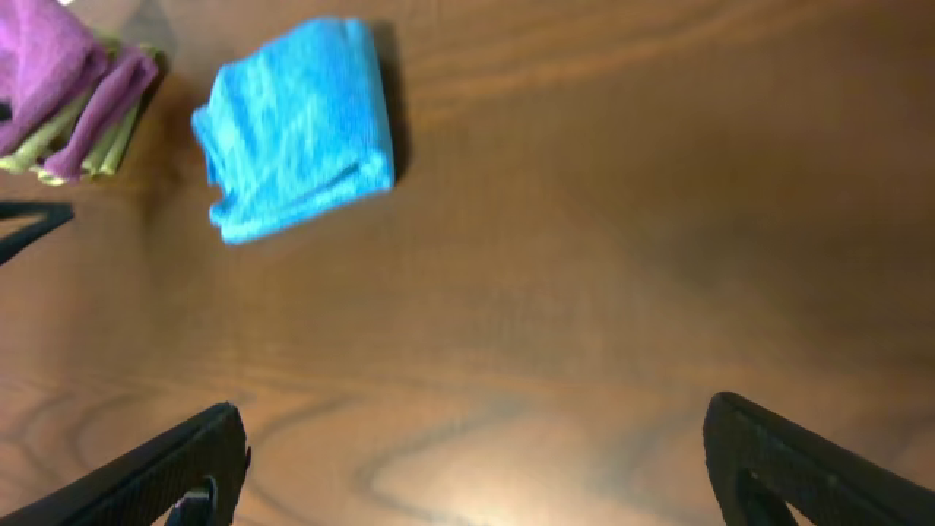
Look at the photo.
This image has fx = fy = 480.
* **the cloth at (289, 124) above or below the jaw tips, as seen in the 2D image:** above
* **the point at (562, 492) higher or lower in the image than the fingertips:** lower
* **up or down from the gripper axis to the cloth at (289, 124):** up
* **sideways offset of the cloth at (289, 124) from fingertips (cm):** left 11.7
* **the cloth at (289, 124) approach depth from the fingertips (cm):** 25.1
